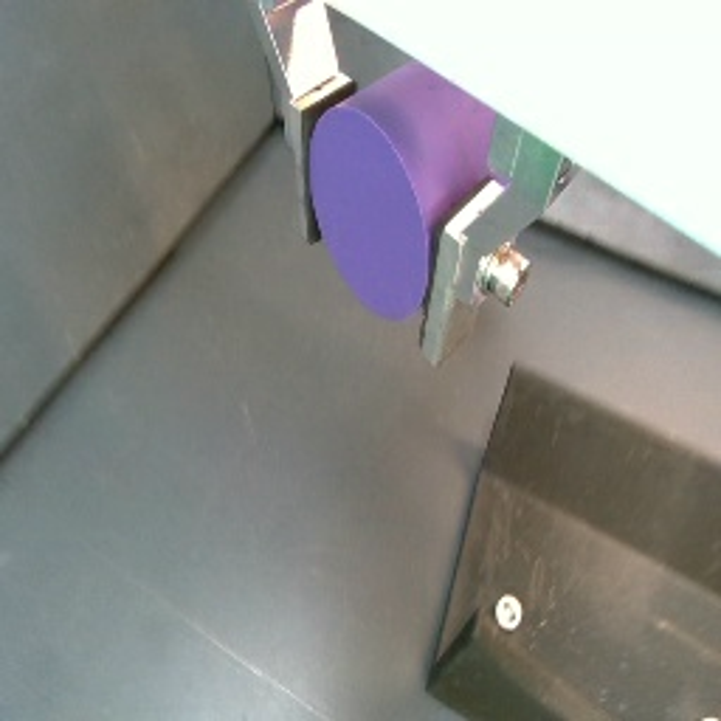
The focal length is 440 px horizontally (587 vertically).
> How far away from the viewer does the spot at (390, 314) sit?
0.141 m
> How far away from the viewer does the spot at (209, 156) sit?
0.293 m
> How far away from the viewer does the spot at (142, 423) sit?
0.222 m
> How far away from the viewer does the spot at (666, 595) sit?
0.185 m
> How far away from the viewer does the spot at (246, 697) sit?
0.170 m
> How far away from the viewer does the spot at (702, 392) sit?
0.241 m
